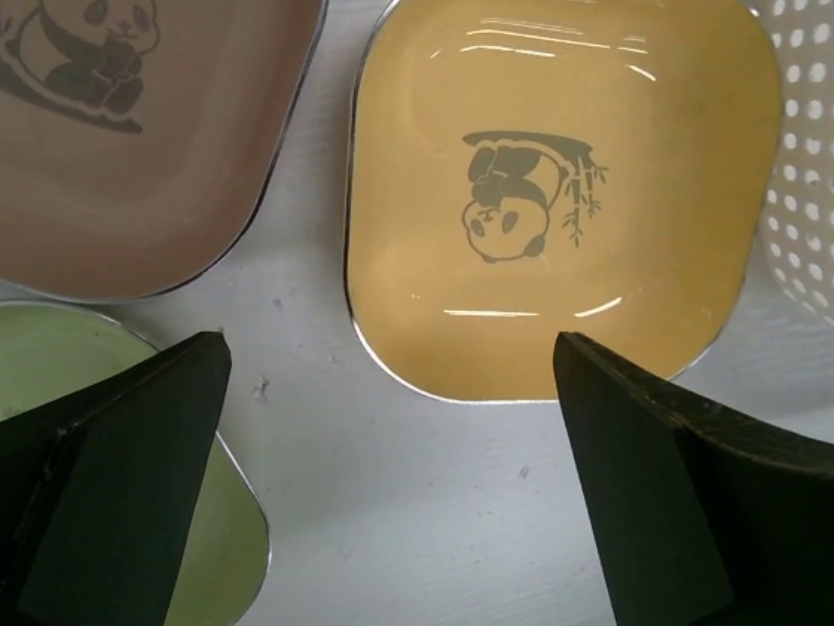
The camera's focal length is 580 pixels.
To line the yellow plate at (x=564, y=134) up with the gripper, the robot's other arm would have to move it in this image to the left.
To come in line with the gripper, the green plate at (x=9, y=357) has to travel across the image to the right.
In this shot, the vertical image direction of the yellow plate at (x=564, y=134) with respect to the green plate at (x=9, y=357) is up.
